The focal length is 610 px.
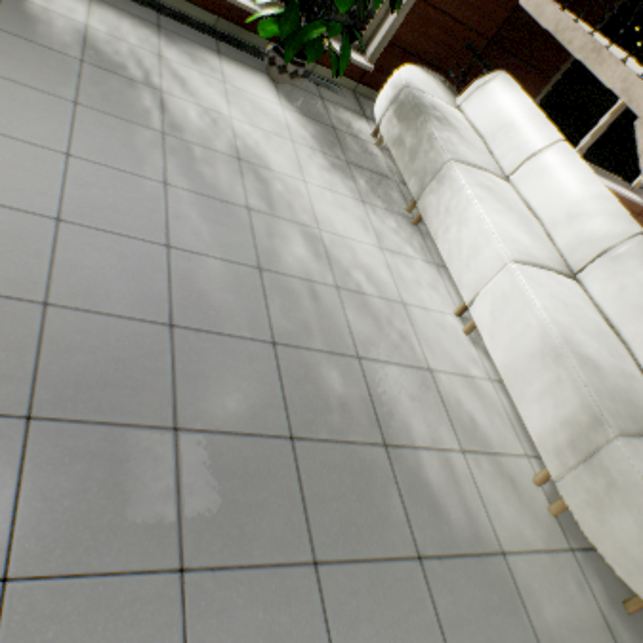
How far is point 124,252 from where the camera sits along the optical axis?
2.89m

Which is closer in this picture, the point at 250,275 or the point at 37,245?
the point at 37,245

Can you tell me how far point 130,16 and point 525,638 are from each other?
459 centimetres

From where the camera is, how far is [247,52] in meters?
5.07

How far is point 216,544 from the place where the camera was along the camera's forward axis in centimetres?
226

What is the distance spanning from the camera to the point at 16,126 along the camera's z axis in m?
3.04

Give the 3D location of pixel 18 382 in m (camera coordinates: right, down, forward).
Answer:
(-1.02, 0.18, 2.26)

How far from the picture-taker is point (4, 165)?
2.85 m

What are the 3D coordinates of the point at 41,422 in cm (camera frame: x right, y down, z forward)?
(-92, 31, 221)

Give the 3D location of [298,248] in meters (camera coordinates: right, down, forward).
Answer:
(-0.13, -0.45, 3.62)

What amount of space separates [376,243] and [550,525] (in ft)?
6.48

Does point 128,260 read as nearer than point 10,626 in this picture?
No

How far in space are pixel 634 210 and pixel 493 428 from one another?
250 inches

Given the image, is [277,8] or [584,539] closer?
[584,539]

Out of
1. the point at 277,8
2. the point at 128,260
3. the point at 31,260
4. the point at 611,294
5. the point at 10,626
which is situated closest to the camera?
the point at 10,626

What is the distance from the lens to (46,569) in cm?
197

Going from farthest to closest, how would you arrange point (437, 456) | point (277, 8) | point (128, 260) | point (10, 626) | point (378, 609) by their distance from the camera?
point (277, 8)
point (437, 456)
point (128, 260)
point (378, 609)
point (10, 626)

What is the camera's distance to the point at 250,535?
7.71 feet

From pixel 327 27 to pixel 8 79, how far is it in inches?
89.0

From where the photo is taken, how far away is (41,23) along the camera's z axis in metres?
3.74

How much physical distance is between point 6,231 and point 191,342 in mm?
882

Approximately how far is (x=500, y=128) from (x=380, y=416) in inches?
114

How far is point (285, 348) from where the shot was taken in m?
3.03
